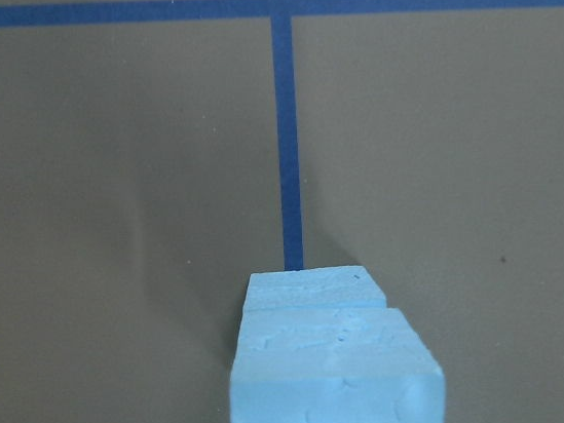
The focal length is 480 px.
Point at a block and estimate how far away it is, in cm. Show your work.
Position in the image: (335, 286)
Edge pixels: (248, 291), (377, 285)
Apparent size = sqrt((377 - 248)^2 + (291 - 285)^2) = 129 px
Actual size ≈ 5.5 cm
Distance = focal length * actual size / apparent size = 480 * 5.5 / 129 = 20.5 cm
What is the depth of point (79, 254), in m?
0.233
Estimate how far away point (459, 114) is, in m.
0.243
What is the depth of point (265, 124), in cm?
23.6
